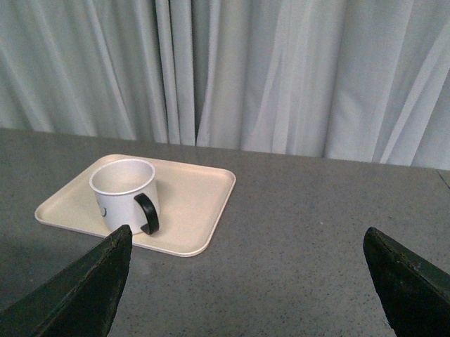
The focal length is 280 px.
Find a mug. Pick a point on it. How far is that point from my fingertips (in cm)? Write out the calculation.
Where the fingertips would meet: at (247, 234), depth ≈ 10.0 cm
Mug: at (122, 184), depth ≈ 46.6 cm
Ahead = object depth - fingertip depth = 46.6 - 10.0 = 36.6 cm
Right of the fingertips ≈ -17.9 cm
Down from the fingertips ≈ -0.2 cm
Straight-line distance = sqrt(ahead^2 + right^2 + down^2) = sqrt(36.6^2 + (-17.9)^2 + (-0.2)^2) = 40.7 cm
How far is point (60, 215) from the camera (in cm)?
46.9
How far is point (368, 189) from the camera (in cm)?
52.0
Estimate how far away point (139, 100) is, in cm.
66.1
